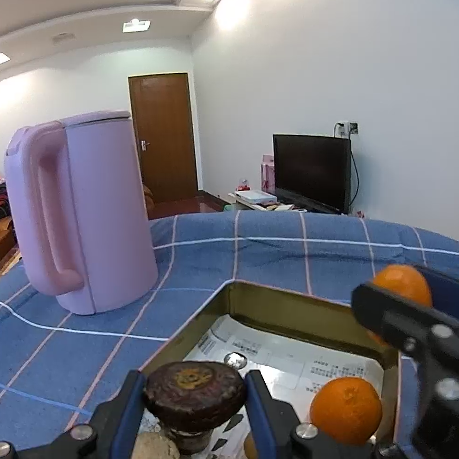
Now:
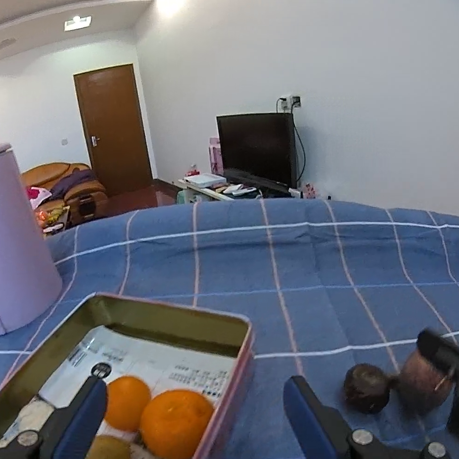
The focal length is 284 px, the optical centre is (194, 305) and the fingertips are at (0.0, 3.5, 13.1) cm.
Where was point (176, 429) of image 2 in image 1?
[362, 412]
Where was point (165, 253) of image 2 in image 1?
[274, 255]
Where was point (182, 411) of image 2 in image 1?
[362, 395]
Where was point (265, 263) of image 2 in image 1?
[368, 277]
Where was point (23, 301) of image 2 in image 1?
[122, 281]
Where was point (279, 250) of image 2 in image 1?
[379, 267]
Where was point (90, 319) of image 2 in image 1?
[223, 306]
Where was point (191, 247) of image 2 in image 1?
[302, 253]
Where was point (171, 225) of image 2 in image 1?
[281, 229]
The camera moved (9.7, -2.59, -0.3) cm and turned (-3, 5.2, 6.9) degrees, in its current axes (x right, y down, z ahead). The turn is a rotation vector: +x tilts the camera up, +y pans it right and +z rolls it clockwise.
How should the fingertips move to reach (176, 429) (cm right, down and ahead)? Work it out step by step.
Same point in image 1: (362, 412)
Lens distortion: too large to triangulate
Depth ≈ 14.6 cm
Right of the camera ≈ -1.0 cm
Down from the camera ≈ 6.8 cm
From the fingertips = (right, down, depth) − fingertips = (-1.0, 6.8, 14.6) − (0.0, 3.5, 13.1) = (-1.0, 3.3, 1.5) cm
If I closed now, would that point be between the fingertips? no
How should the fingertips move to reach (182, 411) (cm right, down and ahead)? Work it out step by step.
Same point in image 1: (362, 395)
Lens distortion: too large to triangulate
Depth ≈ 15.3 cm
Right of the camera ≈ -0.7 cm
Down from the camera ≈ 5.9 cm
From the fingertips = (right, down, depth) − fingertips = (-0.7, 5.9, 15.3) − (0.0, 3.5, 13.1) = (-0.7, 2.4, 2.2) cm
If I closed now, would that point be between the fingertips? no
